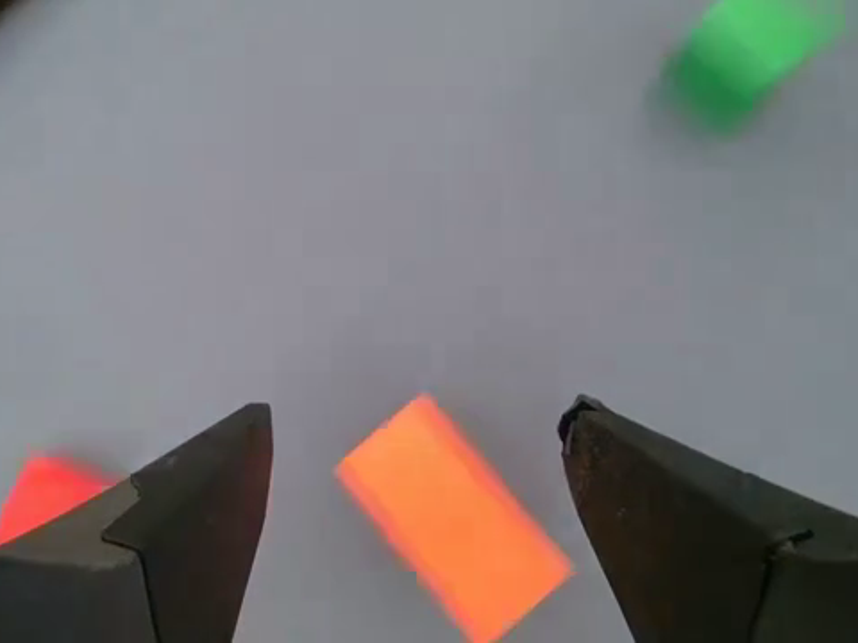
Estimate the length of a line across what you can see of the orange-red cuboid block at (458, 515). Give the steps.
Actual size ≈ 3.3 cm
Endpoints: (406, 559), (501, 480)
Apparent size = √((501 − 406)² + (559 − 480)²) = 124 px
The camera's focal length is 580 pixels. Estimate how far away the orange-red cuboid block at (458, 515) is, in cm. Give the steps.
Distance from the camera = focal length × actual size / apparent size = 580 × 3.3 / 124 = 15.4 cm
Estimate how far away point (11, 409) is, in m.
0.20
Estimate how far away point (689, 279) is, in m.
0.19
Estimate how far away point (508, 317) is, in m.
0.19
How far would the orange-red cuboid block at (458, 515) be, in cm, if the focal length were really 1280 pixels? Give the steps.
Distance from the camera = focal length × actual size / apparent size = 1280 × 3.3 / 124 = 34.1 cm
